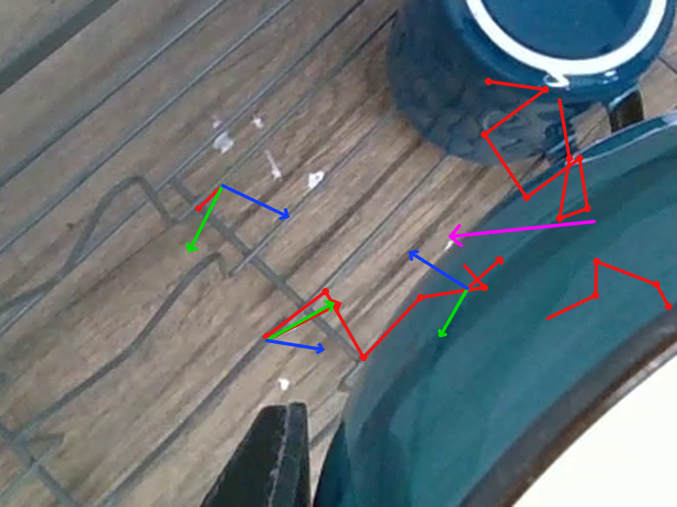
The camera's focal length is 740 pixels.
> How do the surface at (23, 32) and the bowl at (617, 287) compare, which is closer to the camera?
bowl at (617, 287)
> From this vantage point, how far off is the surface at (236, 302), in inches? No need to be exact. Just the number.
12
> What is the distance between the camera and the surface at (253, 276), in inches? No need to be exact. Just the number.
12
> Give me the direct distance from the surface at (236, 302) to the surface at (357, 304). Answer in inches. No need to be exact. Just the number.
2
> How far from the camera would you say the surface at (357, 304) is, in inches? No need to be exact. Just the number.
12
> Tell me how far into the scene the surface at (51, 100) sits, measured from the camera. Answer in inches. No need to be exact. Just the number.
12
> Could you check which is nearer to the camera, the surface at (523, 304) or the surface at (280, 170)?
surface at (523, 304)
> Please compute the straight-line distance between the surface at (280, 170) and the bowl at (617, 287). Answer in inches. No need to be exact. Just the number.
11
